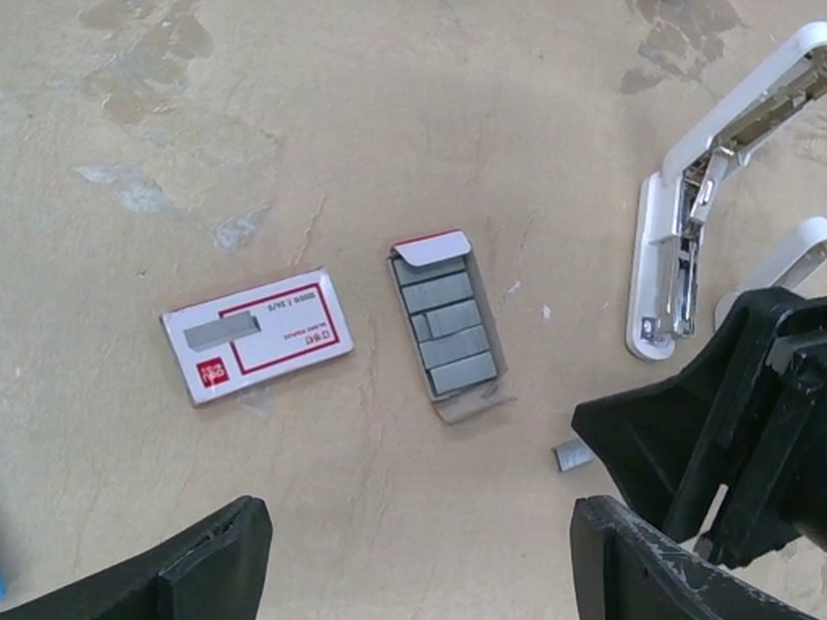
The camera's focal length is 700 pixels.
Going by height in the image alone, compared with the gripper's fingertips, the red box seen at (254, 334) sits higher.
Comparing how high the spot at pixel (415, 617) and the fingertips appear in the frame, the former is lower.
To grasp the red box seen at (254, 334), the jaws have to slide left.
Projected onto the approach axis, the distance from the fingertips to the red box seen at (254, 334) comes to 12.4 cm.
